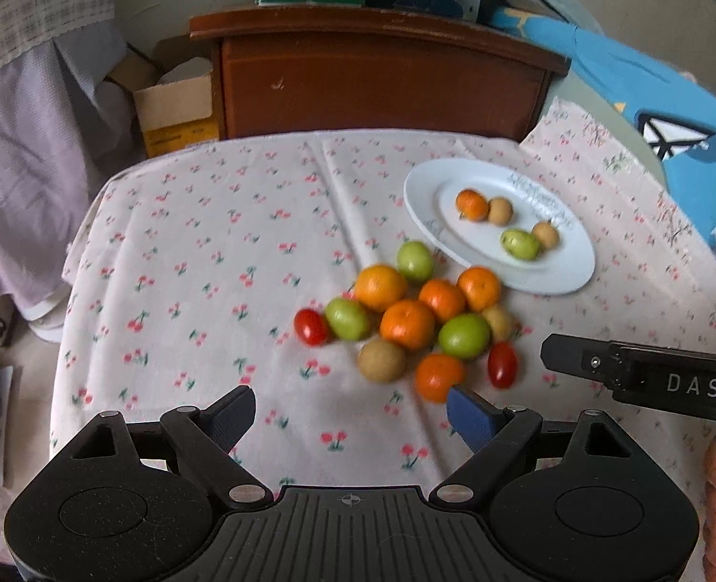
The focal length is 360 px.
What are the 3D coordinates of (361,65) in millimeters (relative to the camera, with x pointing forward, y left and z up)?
(356, -5, 264)

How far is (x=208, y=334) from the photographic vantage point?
0.216 m

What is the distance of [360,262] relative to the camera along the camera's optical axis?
0.275 m

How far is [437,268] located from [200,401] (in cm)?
19.8

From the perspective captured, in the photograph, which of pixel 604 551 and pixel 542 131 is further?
pixel 542 131

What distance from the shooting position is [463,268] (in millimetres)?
281

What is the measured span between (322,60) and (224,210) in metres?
0.209

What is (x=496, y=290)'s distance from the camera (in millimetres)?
239

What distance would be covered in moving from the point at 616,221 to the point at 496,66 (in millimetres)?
254

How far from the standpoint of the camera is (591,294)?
28.1cm

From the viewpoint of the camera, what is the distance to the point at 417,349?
21.1 cm

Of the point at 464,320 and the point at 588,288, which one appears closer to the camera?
the point at 464,320

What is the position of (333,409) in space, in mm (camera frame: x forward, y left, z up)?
(193, 14, -67)

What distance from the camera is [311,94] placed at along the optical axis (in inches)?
14.65

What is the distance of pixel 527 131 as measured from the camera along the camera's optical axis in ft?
1.546

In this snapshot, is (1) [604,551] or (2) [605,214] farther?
(2) [605,214]

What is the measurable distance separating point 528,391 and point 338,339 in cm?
13.1
